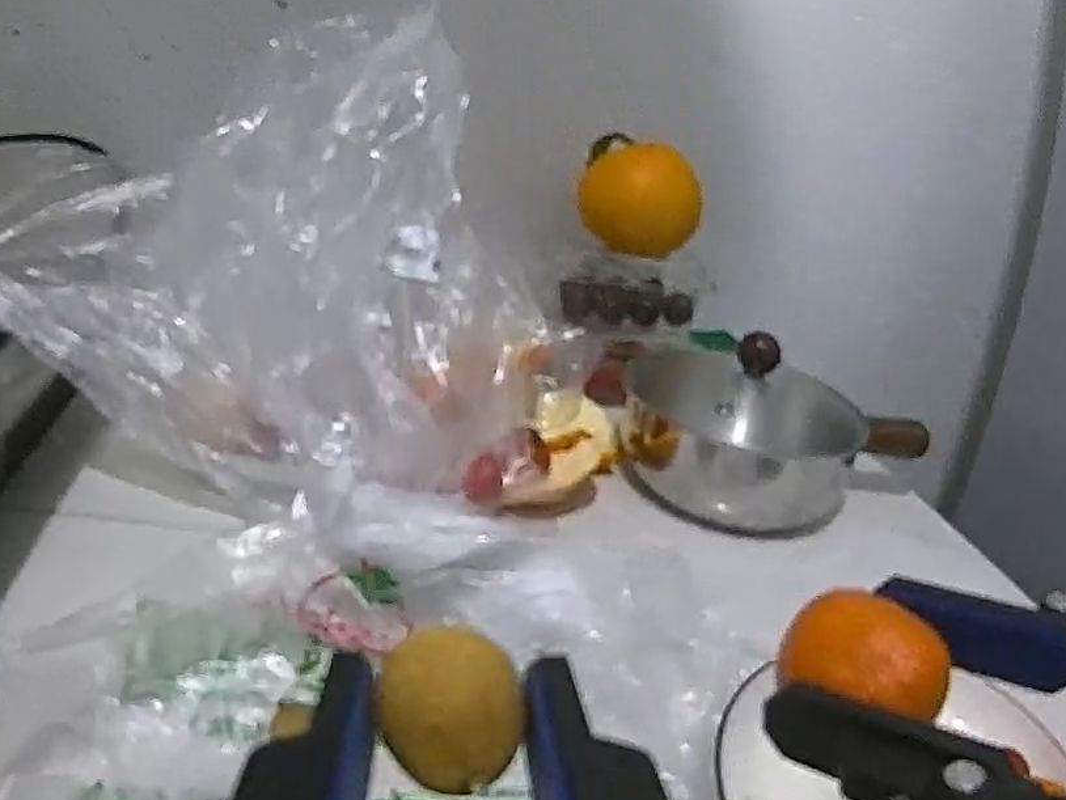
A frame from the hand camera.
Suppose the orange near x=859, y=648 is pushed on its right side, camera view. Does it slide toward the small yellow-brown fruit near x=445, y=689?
yes
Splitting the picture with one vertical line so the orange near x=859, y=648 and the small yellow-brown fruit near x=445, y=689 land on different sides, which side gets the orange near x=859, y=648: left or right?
right
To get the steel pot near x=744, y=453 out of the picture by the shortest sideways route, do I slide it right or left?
right
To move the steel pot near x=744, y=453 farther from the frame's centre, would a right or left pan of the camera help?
left
